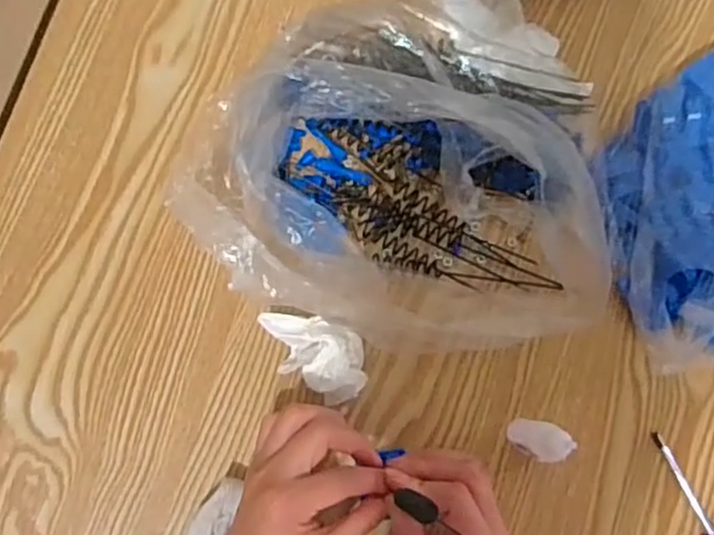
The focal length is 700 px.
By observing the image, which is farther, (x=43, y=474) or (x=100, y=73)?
(x=100, y=73)

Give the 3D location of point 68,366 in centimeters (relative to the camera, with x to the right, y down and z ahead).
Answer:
(-19.4, 6.7, 45.9)

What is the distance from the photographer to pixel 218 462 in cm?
45.5

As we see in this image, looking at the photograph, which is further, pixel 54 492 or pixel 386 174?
pixel 386 174

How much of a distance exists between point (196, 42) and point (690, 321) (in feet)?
1.30

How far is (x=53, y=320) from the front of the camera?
0.47 meters

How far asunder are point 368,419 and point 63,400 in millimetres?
204

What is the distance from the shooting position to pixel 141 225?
48.5 cm

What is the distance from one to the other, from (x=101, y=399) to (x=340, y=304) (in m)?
0.17

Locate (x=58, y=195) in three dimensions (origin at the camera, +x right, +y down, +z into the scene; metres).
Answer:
(-0.208, -0.049, 0.485)

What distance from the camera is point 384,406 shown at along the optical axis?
47.3 cm

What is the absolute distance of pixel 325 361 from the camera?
466mm

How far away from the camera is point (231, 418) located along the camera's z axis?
0.46m

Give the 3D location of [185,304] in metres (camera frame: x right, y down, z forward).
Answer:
(-0.118, 0.026, 0.474)

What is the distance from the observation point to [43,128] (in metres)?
0.49

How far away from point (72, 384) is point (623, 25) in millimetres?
477

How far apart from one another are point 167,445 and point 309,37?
0.28 metres

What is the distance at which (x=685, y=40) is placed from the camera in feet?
1.81

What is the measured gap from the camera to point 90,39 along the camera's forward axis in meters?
0.51

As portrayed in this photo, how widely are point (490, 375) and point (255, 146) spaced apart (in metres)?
0.22
